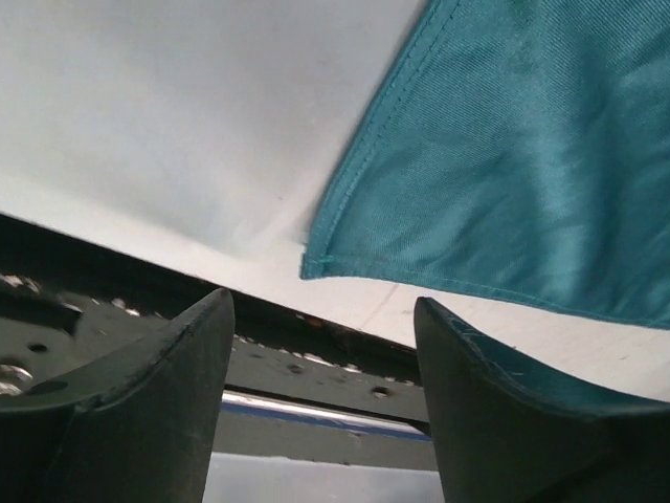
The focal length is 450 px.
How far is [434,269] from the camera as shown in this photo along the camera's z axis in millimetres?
189

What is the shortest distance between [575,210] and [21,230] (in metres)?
0.198

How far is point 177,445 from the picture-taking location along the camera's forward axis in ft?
0.320

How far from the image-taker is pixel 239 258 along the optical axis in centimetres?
16.2

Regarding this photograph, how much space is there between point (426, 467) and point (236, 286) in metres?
0.325

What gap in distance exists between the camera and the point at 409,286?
0.644 feet

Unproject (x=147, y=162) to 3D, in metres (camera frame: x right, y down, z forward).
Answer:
(-0.053, -0.025, 0.125)

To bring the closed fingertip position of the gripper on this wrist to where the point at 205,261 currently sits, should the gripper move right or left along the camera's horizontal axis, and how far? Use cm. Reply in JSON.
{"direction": "left", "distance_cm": 4.1}

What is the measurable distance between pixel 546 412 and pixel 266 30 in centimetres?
9.7

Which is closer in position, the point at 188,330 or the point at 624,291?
the point at 188,330

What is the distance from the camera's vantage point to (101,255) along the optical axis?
15.2 cm

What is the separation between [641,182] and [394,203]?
98mm

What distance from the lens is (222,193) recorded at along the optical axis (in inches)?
5.45

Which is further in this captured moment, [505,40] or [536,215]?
[536,215]

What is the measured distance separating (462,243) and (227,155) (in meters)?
0.099

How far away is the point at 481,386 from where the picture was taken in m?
0.086

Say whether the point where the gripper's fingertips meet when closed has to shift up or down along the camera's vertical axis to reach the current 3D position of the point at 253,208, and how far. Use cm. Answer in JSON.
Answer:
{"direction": "up", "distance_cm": 3.2}

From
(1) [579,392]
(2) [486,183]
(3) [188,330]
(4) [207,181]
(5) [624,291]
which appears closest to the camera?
(1) [579,392]

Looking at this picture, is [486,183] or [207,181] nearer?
[207,181]

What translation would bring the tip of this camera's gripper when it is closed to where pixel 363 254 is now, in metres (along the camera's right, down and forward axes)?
(0.016, -0.017, 0.023)

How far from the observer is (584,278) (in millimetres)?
216

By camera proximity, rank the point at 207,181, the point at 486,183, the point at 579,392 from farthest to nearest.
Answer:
1. the point at 486,183
2. the point at 207,181
3. the point at 579,392

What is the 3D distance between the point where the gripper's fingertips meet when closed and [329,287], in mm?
36

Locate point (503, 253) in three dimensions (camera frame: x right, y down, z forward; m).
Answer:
(0.071, 0.001, 0.190)

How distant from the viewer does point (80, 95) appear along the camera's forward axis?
107 mm

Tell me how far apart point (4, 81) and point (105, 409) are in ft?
0.274

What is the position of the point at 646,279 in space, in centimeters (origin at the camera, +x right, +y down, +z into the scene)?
(15.8, 1.4, 23.1)
